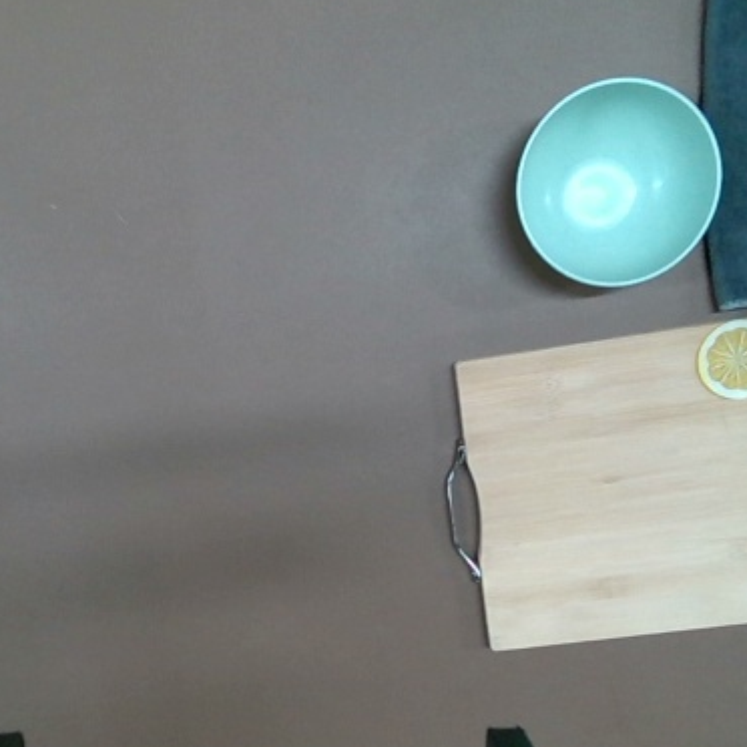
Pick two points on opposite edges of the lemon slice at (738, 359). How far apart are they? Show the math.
Physical size ≈ 5.7 cm
Edges: (738, 320), (738, 398)
Apparent size = 398 - 320 = 78 px
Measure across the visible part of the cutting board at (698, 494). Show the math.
Physical size ≈ 23.4 cm
Edges: (679, 330), (714, 625)
Apparent size = √((714 - 679)² + (625 - 330)²) = 297 px
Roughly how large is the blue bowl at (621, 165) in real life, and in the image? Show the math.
Physical size ≈ 13.6 cm
Edges: (618, 79), (618, 286)
Apparent size = 286 - 79 = 207 px
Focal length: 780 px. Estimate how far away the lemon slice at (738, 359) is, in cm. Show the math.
Depth = focal length × physical size / apparent size = 780 × 5.7 / 78 = 57.0 cm
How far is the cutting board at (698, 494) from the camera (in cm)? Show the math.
Depth = focal length × physical size / apparent size = 780 × 23.4 / 297 = 61.5 cm
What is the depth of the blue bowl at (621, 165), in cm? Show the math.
Depth = focal length × physical size / apparent size = 780 × 13.6 / 207 = 51.2 cm
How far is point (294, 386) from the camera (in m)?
0.612
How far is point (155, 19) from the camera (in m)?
0.566
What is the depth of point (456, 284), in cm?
58.6
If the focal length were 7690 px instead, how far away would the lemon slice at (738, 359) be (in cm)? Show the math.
Depth = focal length × physical size / apparent size = 7690 × 5.7 / 78 = 562.0 cm
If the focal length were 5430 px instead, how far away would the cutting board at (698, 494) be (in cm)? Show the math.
Depth = focal length × physical size / apparent size = 5430 × 23.4 / 297 = 427.8 cm
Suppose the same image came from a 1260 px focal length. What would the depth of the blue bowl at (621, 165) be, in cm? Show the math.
Depth = focal length × physical size / apparent size = 1260 × 13.6 / 207 = 82.8 cm
